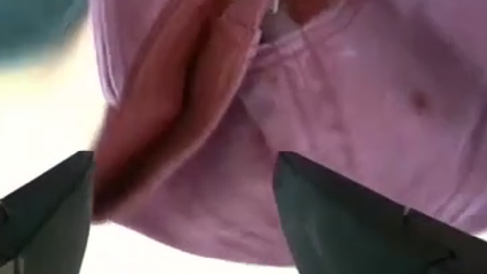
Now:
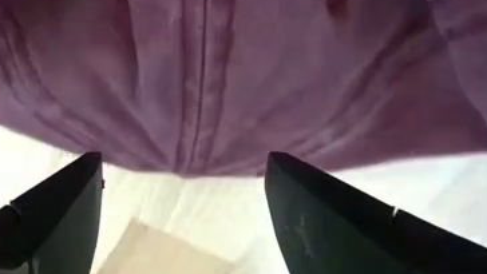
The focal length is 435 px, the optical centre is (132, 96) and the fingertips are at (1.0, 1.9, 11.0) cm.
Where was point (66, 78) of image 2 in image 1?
[236, 208]
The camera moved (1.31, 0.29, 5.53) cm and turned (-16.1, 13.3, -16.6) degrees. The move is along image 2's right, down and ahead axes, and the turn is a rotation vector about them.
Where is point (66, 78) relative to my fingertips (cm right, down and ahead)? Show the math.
Same point in image 1: (236, 208)
Lens distortion: small
Corrected for the turn = (236, 208) rotated by (16.1, -13.3, 16.6) degrees = (115, 93)
Disparity in x = 115 - 66 = 49 px
Pixels from centre = 115 - 132 = -17 px
Depth = (focal length * move right - pixels from centre * move ahead) / disparity = (435 * 1.31 - (-17) * 5.53) / 49 = (569.85 - (-94.01)) / 49 = 663.86 / 49 = 13.5 cm
Right of the camera = (x - centre x) * depth / focal length = (66 - 132) * 13.5 / 435 = -2.0 cm
Down from the camera = (y - centre y) * depth / focal length = (78 - 96) * 13.5 / 435 = -0.6 cm
From the fingertips = (right, down, depth) - fingertips = (-2.0, -0.6, 13.5) - (1.0, 1.9, 11.0) = (-3.0, -2.5, 2.5) cm
Between the fingers? no
